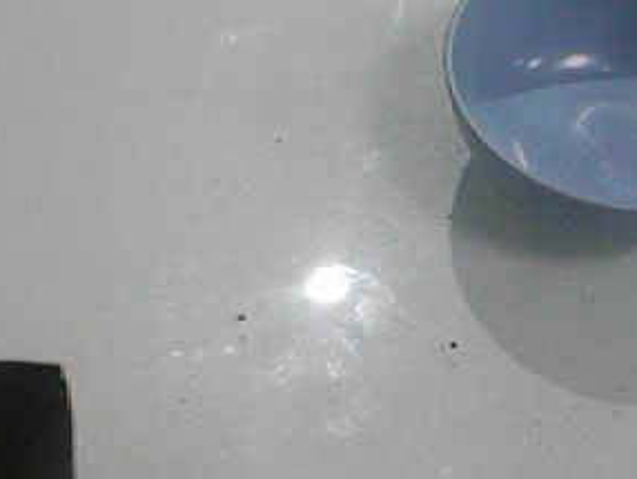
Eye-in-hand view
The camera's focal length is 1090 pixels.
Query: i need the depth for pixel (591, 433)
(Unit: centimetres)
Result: It's roughly 37 centimetres from the lens.
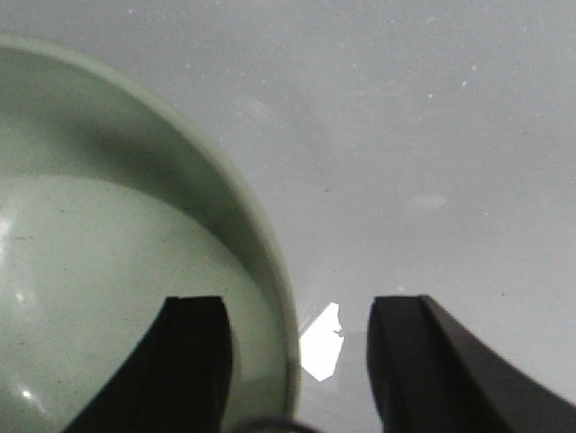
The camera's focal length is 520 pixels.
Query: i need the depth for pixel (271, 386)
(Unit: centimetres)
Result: It's roughly 16 centimetres from the lens.
